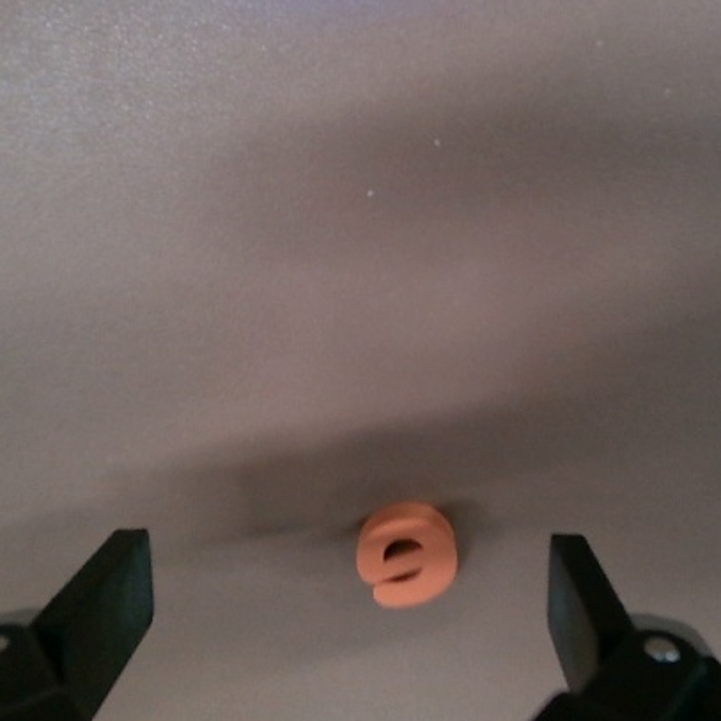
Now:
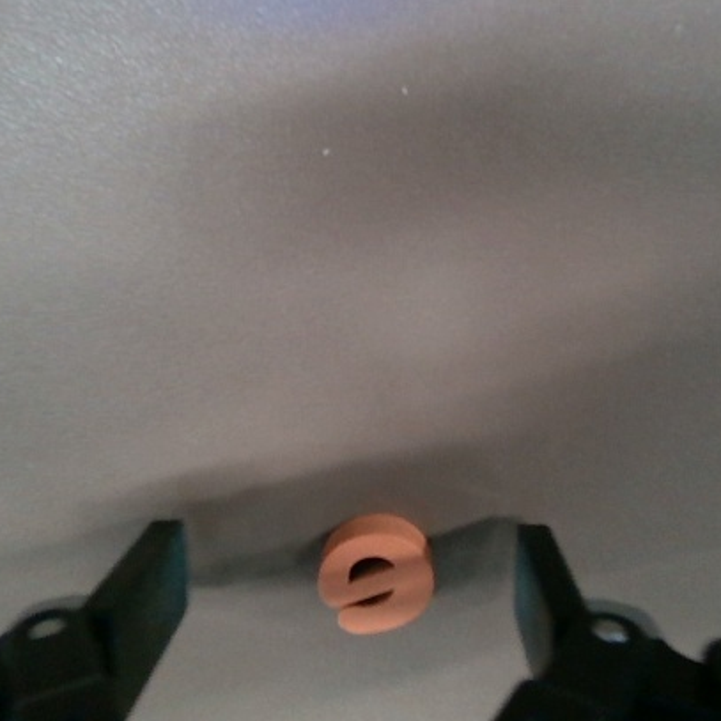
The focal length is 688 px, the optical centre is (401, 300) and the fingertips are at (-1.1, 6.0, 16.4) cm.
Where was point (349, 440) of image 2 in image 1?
[370, 424]
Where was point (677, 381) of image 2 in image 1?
[670, 374]
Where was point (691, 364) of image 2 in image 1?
[683, 357]
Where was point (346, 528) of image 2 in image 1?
[380, 514]
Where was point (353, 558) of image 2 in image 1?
[387, 540]
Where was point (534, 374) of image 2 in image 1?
[542, 370]
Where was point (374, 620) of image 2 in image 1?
[406, 595]
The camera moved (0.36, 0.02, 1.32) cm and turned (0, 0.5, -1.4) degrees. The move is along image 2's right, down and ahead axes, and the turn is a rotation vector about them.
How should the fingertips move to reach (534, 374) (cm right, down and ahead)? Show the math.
Same point in image 1: (542, 370)
Lens distortion: small
With the camera's turn undone = (542, 370) rotated by (0, -0.5, 1.4) degrees = (534, 373)
Parallax in y = 373 - 374 = -1 px, too small to triangulate
Estimated depth ≈ 14.5 cm
Right of the camera = (x - centre x) × depth / focal length = (534 - 401) × 14.5 / 688 = 2.8 cm
Down from the camera = (y - centre y) × depth / focal length = (374 - 300) × 14.5 / 688 = 1.6 cm
Offset = (right, down, depth) - fingertips = (2.8, 1.6, 14.5) - (-1.1, 6.0, 16.4) = (3.9, -4.4, -1.9) cm
Between the fingers? no
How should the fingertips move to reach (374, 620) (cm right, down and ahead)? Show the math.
Same point in image 1: (406, 595)
Lens distortion: small
With the camera's turn undone = (406, 595) rotated by (0, -0.5, 1.4) degrees = (393, 595)
Parallax in y = 595 - 620 = -25 px
Pixels from centre = 595 - 300 = 295 px
Depth = (focal length × move down - pixels from centre × move ahead) / parallax = (688 × 0.02 - 295 × 1.32) / (-25) = (13.76 - 389.4) / (-25) = -375.64 / (-25) = 15.0 cm
Right of the camera = (x - centre x) × depth / focal length = (374 - 401) × 15.0 / 688 = -0.6 cm
Down from the camera = (y - centre y) × depth / focal length = (620 - 300) × 15.0 / 688 = 7.0 cm
Offset = (right, down, depth) - fingertips = (-0.6, 7.0, 15.0) - (-1.1, 6.0, 16.4) = (0.5, 1.0, -1.4) cm
Between the fingers? yes
